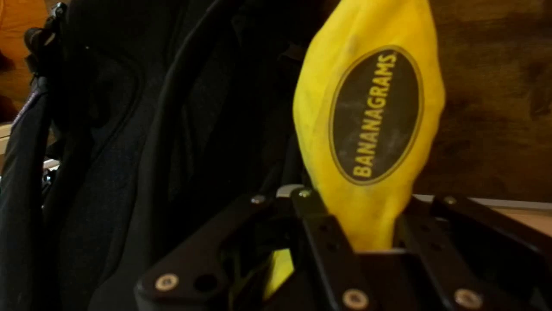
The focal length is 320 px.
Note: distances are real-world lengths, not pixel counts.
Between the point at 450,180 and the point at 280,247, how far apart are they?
309 mm

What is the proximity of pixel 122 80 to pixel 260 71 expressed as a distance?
0.176 m

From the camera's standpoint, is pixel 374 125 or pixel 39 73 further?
pixel 39 73

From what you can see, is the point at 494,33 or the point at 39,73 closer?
the point at 494,33

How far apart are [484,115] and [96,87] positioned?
0.425 meters

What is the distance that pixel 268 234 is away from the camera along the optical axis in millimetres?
119

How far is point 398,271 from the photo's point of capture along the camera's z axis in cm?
8.8

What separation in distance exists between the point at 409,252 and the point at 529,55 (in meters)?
0.309

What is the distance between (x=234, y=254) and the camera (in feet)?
0.342

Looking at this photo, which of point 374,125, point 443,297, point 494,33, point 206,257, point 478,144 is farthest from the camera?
point 478,144

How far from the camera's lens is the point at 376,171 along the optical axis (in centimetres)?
11.2

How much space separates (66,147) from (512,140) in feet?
1.507

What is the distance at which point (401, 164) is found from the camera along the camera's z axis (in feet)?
0.363

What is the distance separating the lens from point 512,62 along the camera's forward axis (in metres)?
0.304

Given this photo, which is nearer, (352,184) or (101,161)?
(352,184)

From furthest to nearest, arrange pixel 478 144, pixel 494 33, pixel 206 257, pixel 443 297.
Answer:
pixel 478 144, pixel 494 33, pixel 206 257, pixel 443 297

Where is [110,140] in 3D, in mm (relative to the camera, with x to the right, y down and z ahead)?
(-172, -16, 324)

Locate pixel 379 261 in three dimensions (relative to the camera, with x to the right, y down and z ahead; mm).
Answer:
(29, 31, 92)

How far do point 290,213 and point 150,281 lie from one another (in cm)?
5.3

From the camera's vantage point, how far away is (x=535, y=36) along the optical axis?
0.957 ft

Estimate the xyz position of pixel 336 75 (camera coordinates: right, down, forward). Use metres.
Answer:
(0.021, -0.029, 0.114)

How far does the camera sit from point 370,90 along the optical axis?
0.110 m

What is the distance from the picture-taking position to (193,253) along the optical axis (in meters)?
0.092
